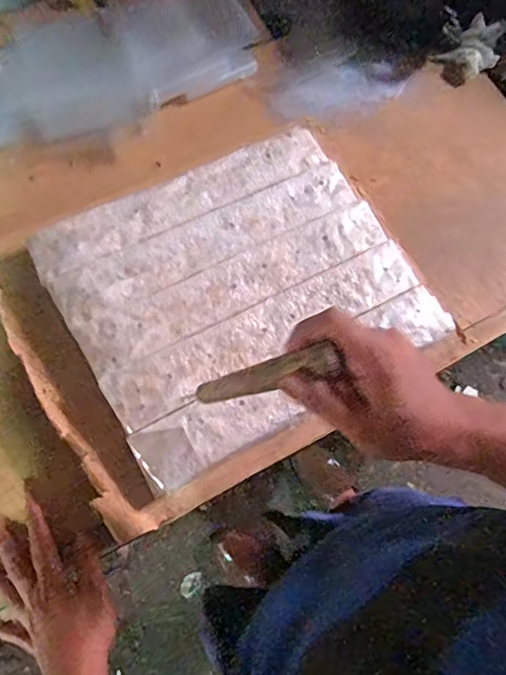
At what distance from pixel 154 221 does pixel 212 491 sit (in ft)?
1.012

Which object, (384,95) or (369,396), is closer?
(369,396)

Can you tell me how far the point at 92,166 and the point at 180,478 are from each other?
16.74 inches

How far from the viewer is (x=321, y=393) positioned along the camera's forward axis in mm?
330

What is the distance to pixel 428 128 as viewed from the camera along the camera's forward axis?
742 millimetres

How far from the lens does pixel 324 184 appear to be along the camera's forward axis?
62.8cm

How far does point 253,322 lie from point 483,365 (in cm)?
114.2

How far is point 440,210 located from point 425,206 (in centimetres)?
2.3

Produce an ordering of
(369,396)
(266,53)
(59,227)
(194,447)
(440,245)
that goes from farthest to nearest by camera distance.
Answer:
(266,53)
(440,245)
(59,227)
(194,447)
(369,396)

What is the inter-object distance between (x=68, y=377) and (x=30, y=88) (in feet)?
1.273

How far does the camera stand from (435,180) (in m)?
0.718

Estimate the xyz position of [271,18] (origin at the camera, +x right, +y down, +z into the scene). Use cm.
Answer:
(2.9, -49.3, 79.0)

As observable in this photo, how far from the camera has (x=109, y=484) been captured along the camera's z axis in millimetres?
520

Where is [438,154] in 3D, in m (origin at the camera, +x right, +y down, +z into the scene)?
(0.266, -0.263, 0.735)

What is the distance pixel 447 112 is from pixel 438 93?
1.33 inches

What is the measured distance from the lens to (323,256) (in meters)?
0.593

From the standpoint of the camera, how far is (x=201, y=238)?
0.585 metres

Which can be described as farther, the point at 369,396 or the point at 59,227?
the point at 59,227

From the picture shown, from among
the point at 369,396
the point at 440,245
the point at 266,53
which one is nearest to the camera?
the point at 369,396

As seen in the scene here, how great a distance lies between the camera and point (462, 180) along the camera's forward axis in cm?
72.7

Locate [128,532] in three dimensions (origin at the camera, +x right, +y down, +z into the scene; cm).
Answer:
(-12.3, 19.2, 50.4)

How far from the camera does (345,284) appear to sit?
1.914 feet

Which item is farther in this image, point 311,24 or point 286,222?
point 311,24
